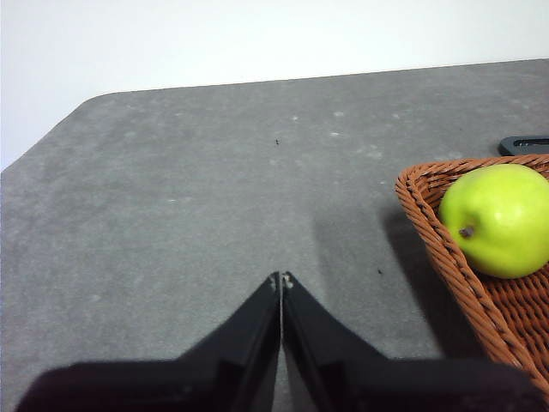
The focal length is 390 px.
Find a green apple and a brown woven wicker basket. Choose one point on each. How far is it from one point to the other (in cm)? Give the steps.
Green apple: pixel (494, 209), depth ≈ 22.9 cm
Brown woven wicker basket: pixel (519, 343), depth ≈ 17.3 cm
Gap across the image ≈ 6.2 cm
Depth gap = 22.9 − 17.3 = 5.6 cm
Straight-line distance = √(gap across the image² + depth gap²) = √(6.2² + 5.6²) = 8.4 cm
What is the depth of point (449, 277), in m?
0.204
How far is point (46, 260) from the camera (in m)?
0.334
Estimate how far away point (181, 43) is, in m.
0.676
